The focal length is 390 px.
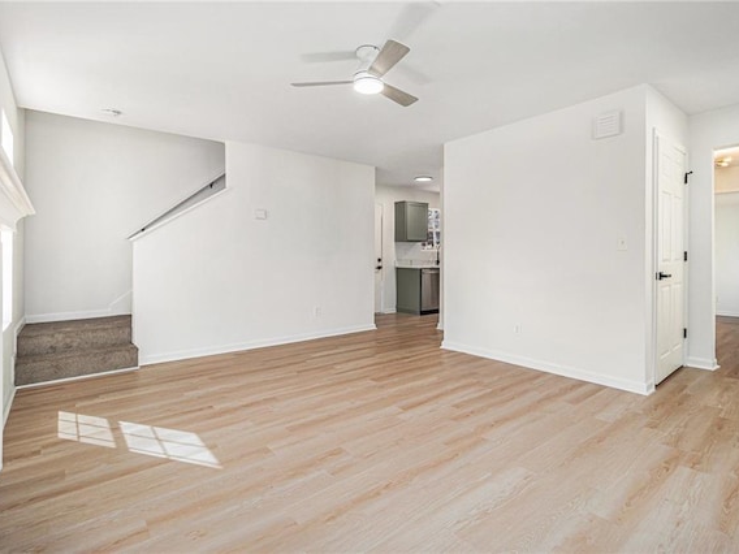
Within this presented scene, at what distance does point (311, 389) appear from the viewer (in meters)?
3.46

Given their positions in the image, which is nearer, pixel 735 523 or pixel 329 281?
pixel 735 523

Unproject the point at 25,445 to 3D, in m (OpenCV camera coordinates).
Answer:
(-2.11, 1.03, 2.51)

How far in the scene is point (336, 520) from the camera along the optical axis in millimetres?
1715

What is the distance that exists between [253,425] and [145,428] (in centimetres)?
72

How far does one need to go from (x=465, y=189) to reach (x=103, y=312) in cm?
460

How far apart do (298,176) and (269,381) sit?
2.95 metres

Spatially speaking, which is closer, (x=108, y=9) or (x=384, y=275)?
(x=108, y=9)

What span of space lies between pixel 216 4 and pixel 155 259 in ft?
9.81

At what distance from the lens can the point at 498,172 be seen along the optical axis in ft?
14.0

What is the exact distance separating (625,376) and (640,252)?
1063 mm

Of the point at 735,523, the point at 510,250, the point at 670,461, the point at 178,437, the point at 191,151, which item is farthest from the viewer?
the point at 191,151

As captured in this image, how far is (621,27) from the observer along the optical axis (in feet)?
7.67

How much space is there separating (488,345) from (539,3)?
10.8 ft

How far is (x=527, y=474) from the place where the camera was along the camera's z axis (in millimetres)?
2034

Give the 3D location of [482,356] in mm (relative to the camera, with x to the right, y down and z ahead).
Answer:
(1295, 917, 4439)

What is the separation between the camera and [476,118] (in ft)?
13.1

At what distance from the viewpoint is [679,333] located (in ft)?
12.6

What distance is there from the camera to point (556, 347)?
12.3 feet

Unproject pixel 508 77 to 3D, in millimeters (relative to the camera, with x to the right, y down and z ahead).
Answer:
(1088, -1563, 3024)

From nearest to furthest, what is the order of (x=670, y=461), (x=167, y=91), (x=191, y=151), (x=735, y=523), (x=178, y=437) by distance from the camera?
(x=735, y=523) < (x=670, y=461) < (x=178, y=437) < (x=167, y=91) < (x=191, y=151)

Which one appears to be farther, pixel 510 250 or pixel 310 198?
pixel 310 198

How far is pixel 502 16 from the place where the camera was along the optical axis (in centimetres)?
223
